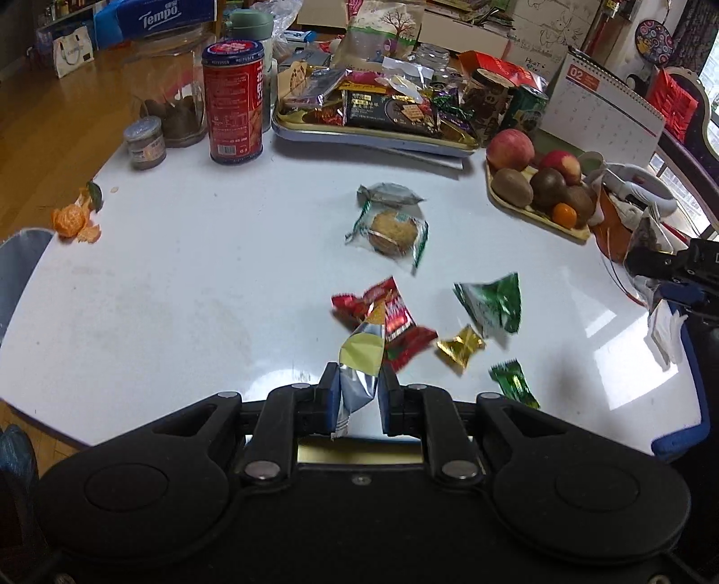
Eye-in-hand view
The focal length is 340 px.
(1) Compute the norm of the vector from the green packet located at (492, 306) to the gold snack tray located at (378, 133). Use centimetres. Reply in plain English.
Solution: The green packet located at (492, 306) and the gold snack tray located at (378, 133) sit about 25.8 cm from each other.
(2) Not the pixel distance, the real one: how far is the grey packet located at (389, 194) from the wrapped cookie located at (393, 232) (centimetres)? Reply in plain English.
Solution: A straight line from the grey packet located at (389, 194) to the wrapped cookie located at (393, 232) would be 5.9 cm long.
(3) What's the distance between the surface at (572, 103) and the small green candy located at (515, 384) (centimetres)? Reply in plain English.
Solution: A string stretched from the surface at (572, 103) to the small green candy located at (515, 384) would measure 48.4 cm.
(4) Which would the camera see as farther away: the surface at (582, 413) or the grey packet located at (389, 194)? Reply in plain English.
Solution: Of the surface at (582, 413) and the grey packet located at (389, 194), the camera is farther from the grey packet located at (389, 194).
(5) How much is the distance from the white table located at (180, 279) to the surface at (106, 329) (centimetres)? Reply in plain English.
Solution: The estimated distance from the surface at (106, 329) to the white table located at (180, 279) is 9.2 cm.
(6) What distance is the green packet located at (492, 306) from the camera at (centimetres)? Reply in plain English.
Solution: Relative to the camera, the green packet located at (492, 306) sits at a depth of 30.0 cm.
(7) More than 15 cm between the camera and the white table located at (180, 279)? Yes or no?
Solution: Yes.
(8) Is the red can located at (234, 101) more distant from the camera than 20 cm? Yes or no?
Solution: Yes.
